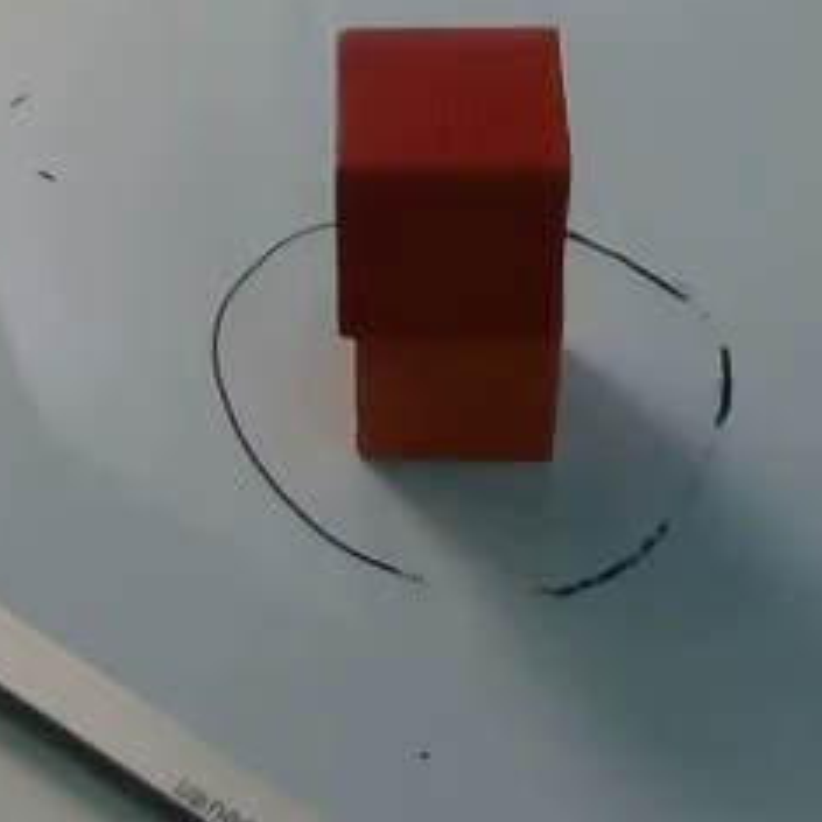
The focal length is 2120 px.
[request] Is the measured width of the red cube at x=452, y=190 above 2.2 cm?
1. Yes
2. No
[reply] 1
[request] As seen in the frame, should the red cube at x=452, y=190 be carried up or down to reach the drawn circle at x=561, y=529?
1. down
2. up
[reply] 1
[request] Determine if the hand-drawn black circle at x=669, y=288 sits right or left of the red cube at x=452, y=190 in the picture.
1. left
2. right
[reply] 2
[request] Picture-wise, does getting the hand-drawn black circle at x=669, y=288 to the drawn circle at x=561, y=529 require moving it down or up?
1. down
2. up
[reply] 1
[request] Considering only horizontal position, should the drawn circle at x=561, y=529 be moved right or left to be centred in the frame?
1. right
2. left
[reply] 2
